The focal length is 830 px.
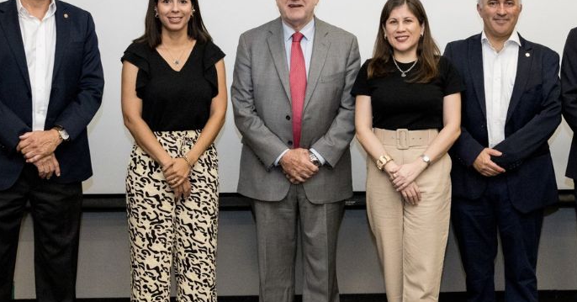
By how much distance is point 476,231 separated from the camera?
3429mm

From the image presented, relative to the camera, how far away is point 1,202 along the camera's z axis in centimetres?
325

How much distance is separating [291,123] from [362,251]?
1.16 metres

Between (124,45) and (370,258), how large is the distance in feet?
5.41

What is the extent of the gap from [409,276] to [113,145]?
1.76 m

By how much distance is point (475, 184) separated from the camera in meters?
3.36

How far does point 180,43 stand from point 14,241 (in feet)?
3.28

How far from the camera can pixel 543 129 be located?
10.8 feet

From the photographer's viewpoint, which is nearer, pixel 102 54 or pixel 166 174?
pixel 166 174

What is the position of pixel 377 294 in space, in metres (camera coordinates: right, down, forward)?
(0.46, 0.74, 4.31)

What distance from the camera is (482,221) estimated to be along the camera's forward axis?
11.2 ft

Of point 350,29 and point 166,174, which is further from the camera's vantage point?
point 350,29

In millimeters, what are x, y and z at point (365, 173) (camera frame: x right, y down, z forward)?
(401, 118, 4307)

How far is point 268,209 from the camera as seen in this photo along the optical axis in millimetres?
3485

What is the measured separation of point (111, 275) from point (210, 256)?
46.9 inches

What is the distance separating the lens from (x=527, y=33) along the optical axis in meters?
4.14

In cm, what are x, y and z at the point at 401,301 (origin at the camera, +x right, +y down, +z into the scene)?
(45, 60, 330)

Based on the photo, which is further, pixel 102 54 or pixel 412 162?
pixel 102 54

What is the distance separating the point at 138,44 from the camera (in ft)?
11.0

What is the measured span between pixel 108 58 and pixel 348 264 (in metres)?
1.60

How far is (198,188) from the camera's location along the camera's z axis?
3.34 meters
